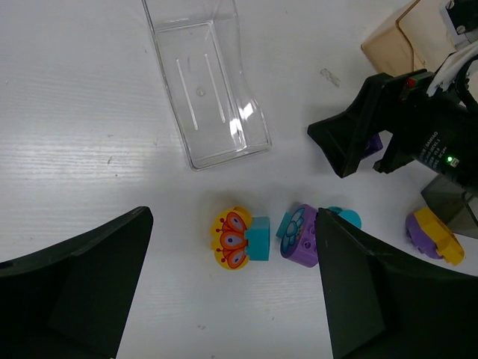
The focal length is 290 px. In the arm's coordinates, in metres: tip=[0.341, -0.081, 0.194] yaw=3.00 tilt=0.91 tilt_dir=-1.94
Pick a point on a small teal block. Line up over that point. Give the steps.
Small teal block: at (258, 235)
Going straight down, the gripper lands at: (187, 196)
Gap right in the picture ≈ 0.062 m
Gap up in the picture ≈ -0.035 m
Picture right, in the arm's axes = (cos(yaw), sin(yaw)) = (cos(3.00), sin(3.00)) = (-0.990, 0.141)
Picture up, in the arm's axes = (-sin(yaw), cos(yaw)) = (-0.141, -0.990)
Move = gap right · picture right + gap up · picture up = 0.062 · (-0.990, 0.141) + (-0.035) · (-0.141, -0.990) = (-0.056, 0.043) m
Goal = tip + move = (0.341, -0.081) + (-0.056, 0.043) = (0.285, -0.038) m
Distance to move = √((-0.056)² + 0.043²) = 0.071 m
Already lined up (within 0.02 m)? 0.071 ≥ 0.02, so no
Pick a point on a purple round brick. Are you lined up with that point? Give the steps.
Purple round brick: at (296, 232)
Going straight down, the gripper lands at: (187, 196)
Gap right in the picture ≈ 0.110 m
Gap up in the picture ≈ -0.037 m
Picture right, in the arm's axes = (cos(yaw), sin(yaw)) = (cos(3.00), sin(3.00)) = (-0.990, 0.141)
Picture up, in the arm's axes = (-sin(yaw), cos(yaw)) = (-0.141, -0.990)
Move = gap right · picture right + gap up · picture up = 0.110 · (-0.990, 0.141) + (-0.037) · (-0.141, -0.990) = (-0.104, 0.052) m
Goal = tip + move = (0.341, -0.081) + (-0.104, 0.052) = (0.237, -0.029) m
Distance to move = √((-0.104)² + 0.052²) = 0.116 m
Lined up (within 0.02 m)? 0.116 ≥ 0.02, so no
